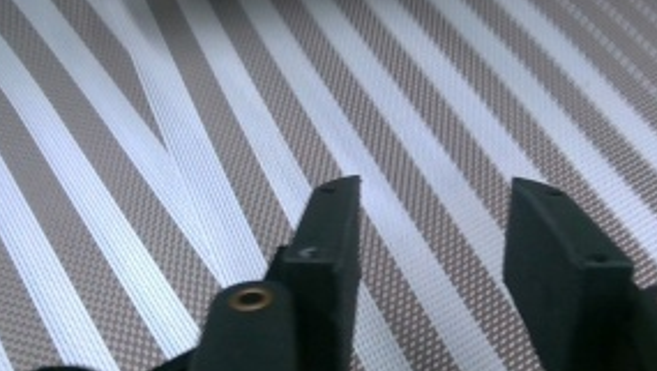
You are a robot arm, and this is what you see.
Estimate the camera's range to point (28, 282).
Approximately 16.6 cm.
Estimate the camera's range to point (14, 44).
Approximately 21.8 cm.
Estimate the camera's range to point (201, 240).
Approximately 16.5 cm.
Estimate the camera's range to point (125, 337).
Approximately 15.4 cm.
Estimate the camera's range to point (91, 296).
Approximately 16.1 cm.
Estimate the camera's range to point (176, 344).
Approximately 15.0 cm.
